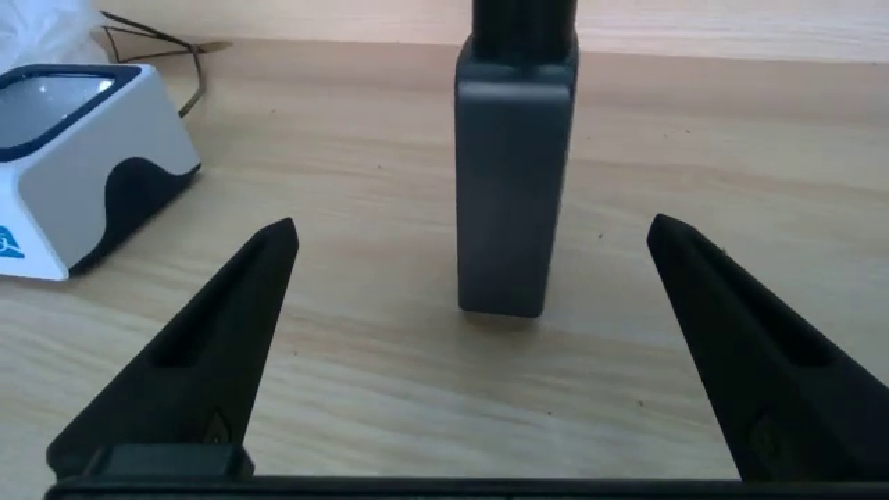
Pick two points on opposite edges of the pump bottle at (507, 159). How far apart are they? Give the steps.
True span ≈ 3.4 cm
Edge pixels: (456, 159), (566, 159)
Span in pixels = 566 − 456 = 110 px
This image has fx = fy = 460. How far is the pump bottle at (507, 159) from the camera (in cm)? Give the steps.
Distance = focal length × true span / span in pixels = 460 × 3.4 / 110 = 14.2 cm
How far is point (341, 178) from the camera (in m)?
0.31
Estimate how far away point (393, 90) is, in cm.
42.5
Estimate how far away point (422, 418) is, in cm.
17.5
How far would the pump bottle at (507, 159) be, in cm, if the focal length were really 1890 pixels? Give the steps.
Distance = focal length × true span / span in pixels = 1890 × 3.4 / 110 = 58.4 cm
